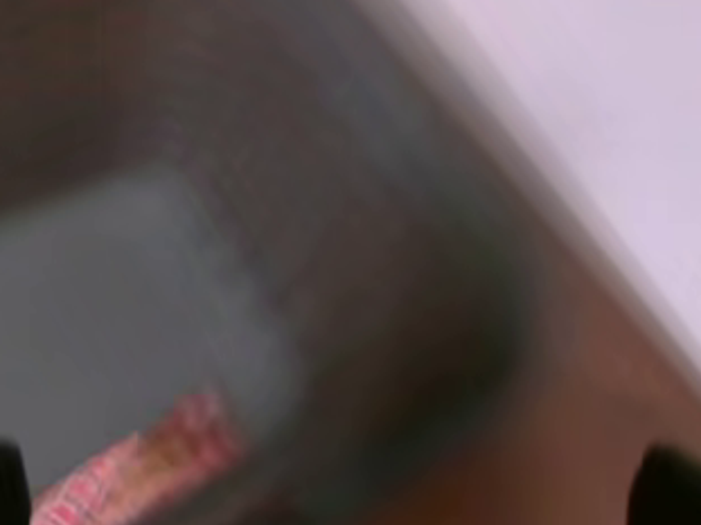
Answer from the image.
Comparing the point at <562, 61> and the point at <260, 433>, the more distant object is the point at <562, 61>.
The vector from the point at <240, 257> to the point at <415, 332> has a length of 172 mm.
In this photo, of the point at <492, 417> and the point at <240, 257>, the more distant one is the point at <240, 257>.
In camera coordinates, the point at <111, 289> has a depth of 498 mm.
The point at <415, 440> appears at a camera distance of 273 mm.
Measured point to point, the point at <492, 417> and the point at <562, 61> are 452 mm apart.
Relative to the camera, the point at <415, 332> sits at a depth of 376 mm.
